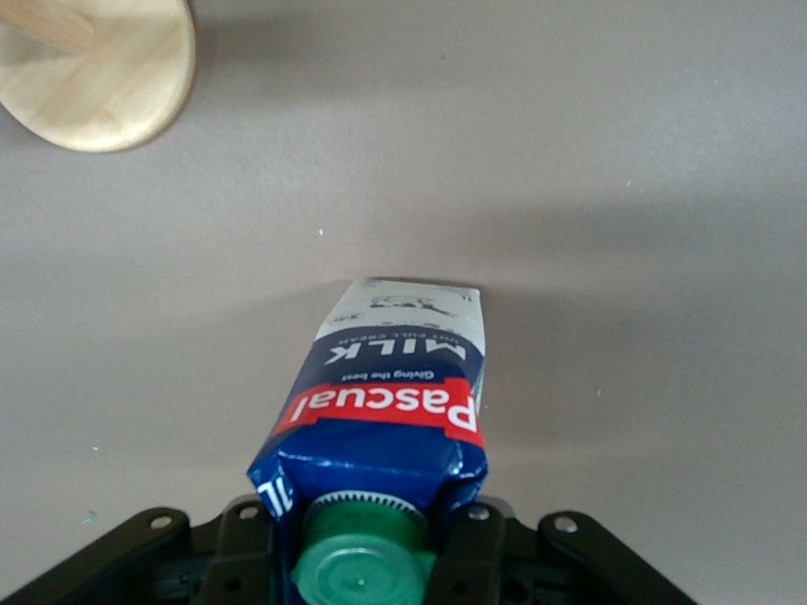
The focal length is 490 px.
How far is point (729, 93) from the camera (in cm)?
28.2
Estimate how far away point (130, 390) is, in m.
0.335
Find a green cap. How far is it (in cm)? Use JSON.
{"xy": [366, 555], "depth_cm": 11.0}
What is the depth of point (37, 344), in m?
0.330
